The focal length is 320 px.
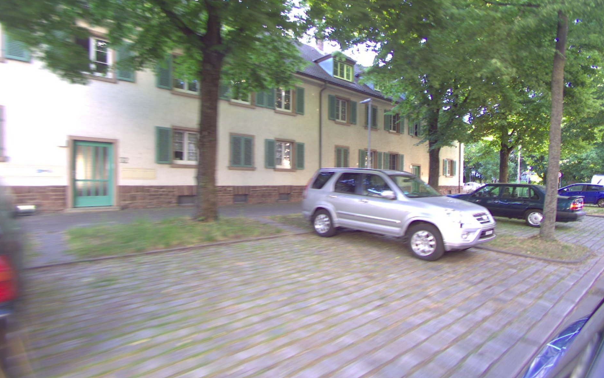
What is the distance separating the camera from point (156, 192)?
12194 mm

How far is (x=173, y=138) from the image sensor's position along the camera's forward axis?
41.5 ft

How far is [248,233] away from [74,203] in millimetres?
7042

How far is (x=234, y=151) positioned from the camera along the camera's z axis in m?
14.3

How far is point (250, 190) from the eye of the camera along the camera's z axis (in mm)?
14845

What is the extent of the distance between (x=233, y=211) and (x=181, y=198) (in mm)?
2872

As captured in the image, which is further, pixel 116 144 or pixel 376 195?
pixel 116 144

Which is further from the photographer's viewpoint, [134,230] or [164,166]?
[164,166]

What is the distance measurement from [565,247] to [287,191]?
1142 cm

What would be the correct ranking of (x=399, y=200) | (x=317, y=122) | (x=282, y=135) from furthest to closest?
(x=317, y=122) → (x=282, y=135) → (x=399, y=200)

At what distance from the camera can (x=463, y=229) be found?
5.55 meters

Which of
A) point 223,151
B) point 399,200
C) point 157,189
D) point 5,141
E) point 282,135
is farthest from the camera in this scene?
point 282,135

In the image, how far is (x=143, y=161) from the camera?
11.9m

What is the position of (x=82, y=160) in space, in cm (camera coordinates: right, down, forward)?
(-738, -92, 1075)

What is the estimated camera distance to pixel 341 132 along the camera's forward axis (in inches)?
740

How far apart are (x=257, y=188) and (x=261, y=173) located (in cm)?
77

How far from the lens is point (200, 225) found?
7.71m

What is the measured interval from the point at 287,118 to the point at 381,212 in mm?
10652

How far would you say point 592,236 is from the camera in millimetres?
8965

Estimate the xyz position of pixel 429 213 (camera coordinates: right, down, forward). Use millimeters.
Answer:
(2324, 420, 5866)

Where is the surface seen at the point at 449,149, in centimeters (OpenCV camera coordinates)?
(1285, -330, 2791)

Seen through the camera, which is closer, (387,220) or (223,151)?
(387,220)

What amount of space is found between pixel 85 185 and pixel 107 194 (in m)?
0.71
